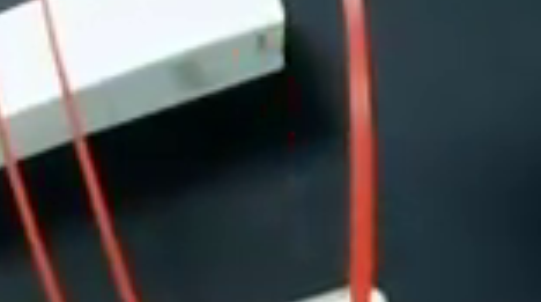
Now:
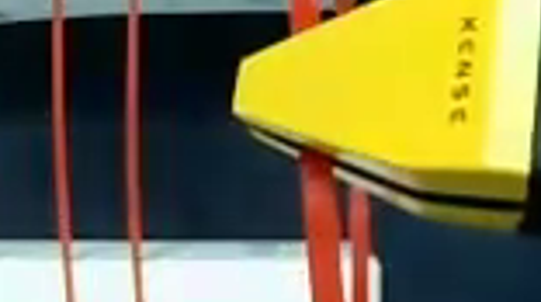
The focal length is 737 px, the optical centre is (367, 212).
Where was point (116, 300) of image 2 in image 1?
out of view
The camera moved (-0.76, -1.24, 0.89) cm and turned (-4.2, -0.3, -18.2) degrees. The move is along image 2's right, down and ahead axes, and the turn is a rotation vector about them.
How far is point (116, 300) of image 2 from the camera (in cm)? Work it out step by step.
Same point in image 1: out of view, so can't triangulate
Depth: about 37.1 cm
